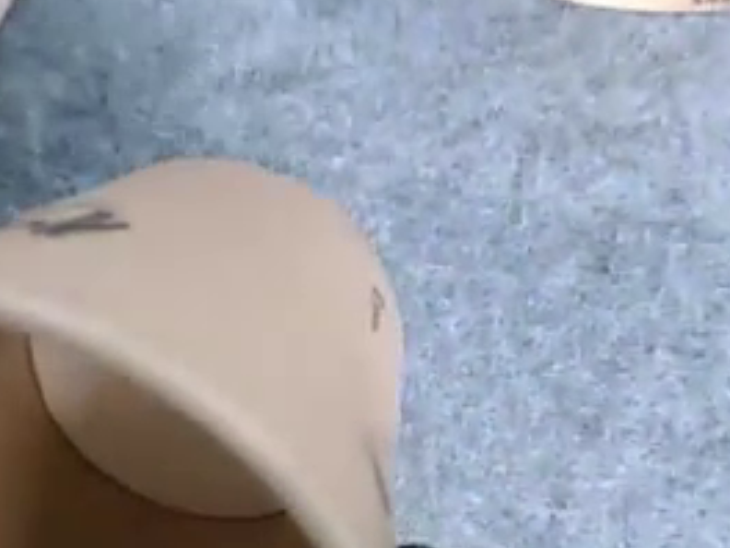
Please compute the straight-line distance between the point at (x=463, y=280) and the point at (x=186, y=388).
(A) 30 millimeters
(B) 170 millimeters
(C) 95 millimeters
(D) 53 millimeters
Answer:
(B)
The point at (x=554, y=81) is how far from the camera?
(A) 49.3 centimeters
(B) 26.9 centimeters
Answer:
(B)
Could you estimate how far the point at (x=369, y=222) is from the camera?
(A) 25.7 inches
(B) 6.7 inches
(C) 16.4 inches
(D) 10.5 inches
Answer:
(D)
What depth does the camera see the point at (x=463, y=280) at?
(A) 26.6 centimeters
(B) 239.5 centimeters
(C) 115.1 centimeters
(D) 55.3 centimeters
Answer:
(A)
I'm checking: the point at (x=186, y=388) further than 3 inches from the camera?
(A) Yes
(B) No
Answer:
(A)
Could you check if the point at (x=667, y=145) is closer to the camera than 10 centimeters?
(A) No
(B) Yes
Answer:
(A)
